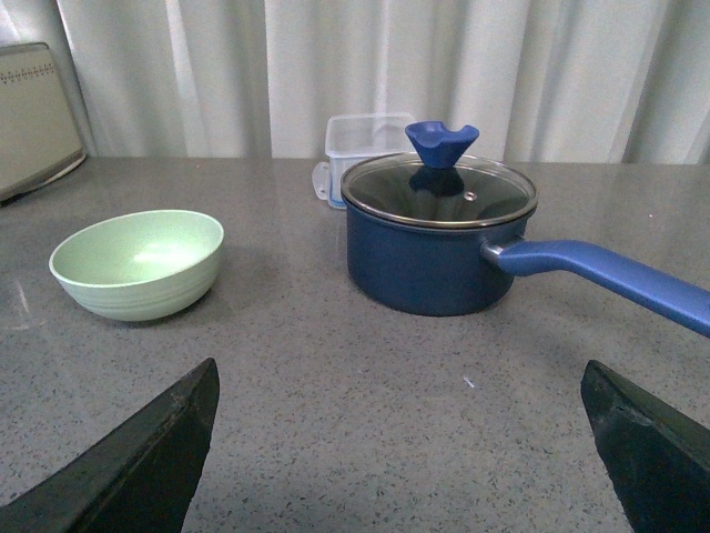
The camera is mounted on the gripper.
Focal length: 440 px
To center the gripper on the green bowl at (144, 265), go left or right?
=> left
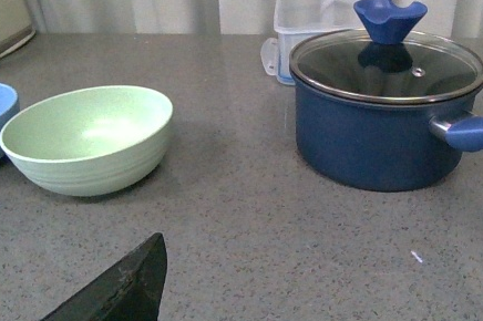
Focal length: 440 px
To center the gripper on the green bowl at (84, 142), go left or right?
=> left
